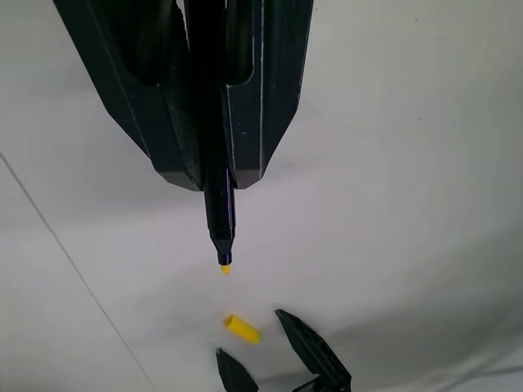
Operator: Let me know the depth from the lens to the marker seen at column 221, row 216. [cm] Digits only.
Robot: 9.7
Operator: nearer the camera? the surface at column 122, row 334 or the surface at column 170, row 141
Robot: surface at column 170, row 141
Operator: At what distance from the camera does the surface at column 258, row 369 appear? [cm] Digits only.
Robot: 31.9
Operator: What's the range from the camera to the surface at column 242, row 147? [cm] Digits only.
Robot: 7.0
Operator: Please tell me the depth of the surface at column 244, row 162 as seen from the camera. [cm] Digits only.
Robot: 7.5
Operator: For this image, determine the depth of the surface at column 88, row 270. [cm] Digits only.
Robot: 27.2
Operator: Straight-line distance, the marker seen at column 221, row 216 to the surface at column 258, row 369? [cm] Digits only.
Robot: 27.8
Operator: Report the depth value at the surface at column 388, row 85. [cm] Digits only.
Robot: 18.8
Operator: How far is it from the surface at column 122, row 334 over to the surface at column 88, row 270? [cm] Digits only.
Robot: 8.0
